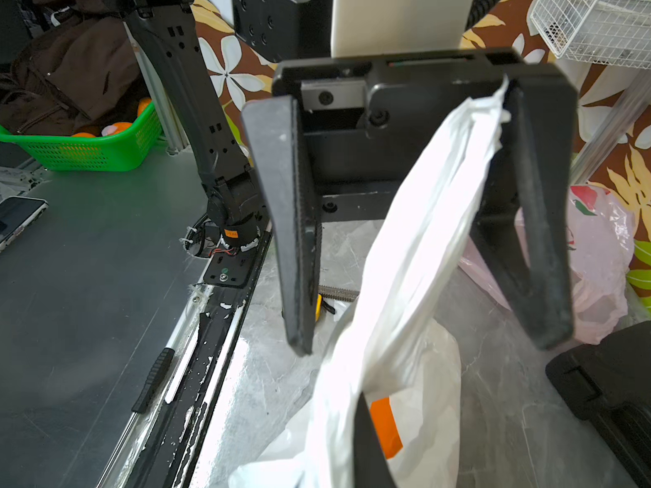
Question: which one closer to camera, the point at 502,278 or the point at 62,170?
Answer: The nearer one is the point at 502,278.

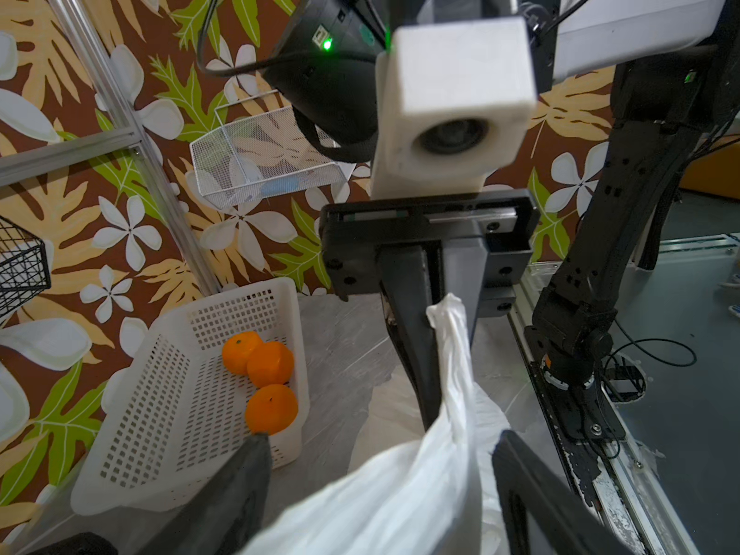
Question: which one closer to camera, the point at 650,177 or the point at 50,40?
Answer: The nearer one is the point at 650,177.

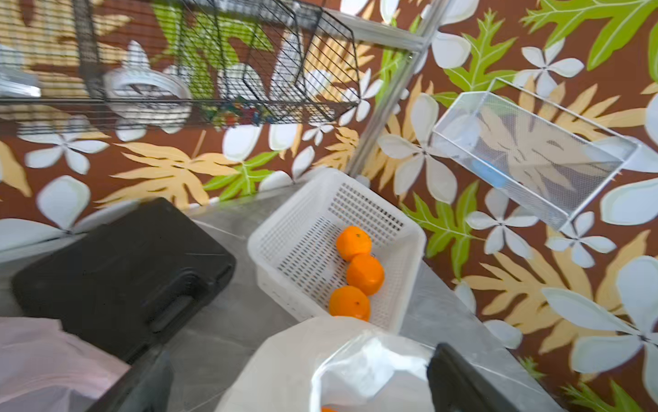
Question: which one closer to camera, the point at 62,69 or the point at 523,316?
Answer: The nearer one is the point at 62,69.

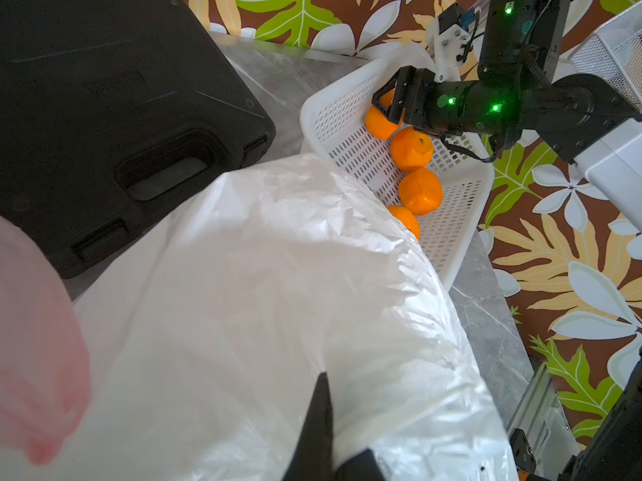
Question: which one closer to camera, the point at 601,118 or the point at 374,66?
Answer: The nearer one is the point at 601,118.

